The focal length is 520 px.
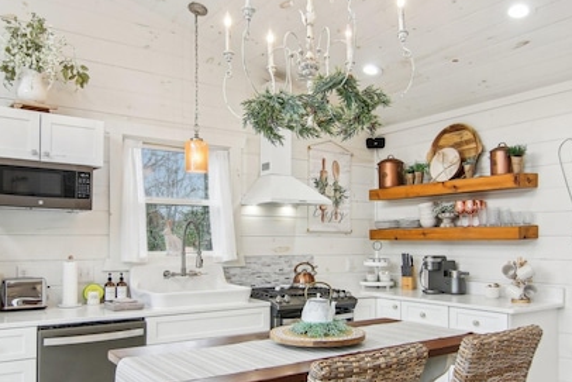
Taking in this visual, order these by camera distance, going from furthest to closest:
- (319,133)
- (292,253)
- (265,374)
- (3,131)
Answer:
(292,253) > (3,131) > (319,133) > (265,374)

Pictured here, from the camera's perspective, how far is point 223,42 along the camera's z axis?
165 inches

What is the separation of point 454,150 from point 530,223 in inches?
34.2

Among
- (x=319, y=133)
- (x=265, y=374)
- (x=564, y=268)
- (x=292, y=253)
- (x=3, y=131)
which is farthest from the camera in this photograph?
(x=292, y=253)

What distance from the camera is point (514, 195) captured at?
3.98m

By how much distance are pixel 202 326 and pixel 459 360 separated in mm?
2031

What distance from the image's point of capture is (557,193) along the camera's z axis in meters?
3.70

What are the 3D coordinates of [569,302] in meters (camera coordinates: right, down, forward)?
(1.98, 0.78, 3.57)

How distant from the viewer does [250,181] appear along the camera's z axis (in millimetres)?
4409

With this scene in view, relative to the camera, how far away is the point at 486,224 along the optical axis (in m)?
4.07

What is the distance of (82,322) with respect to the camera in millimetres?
2952

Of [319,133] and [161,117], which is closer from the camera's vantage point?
[319,133]

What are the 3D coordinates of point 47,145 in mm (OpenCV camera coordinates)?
(-1465, -275, 3172)

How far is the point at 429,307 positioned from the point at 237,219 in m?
1.68

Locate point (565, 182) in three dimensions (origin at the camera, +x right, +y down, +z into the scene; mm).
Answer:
(1971, -57, 3644)

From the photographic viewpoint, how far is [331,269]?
4.82 meters

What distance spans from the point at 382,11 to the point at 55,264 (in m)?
2.71

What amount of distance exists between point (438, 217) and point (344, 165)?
3.55ft

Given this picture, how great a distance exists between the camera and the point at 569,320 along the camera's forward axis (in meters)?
3.56

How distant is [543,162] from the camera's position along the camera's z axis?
3.80 metres

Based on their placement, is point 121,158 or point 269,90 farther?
point 121,158

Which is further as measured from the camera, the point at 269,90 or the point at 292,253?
the point at 292,253

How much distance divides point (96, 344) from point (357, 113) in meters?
2.06
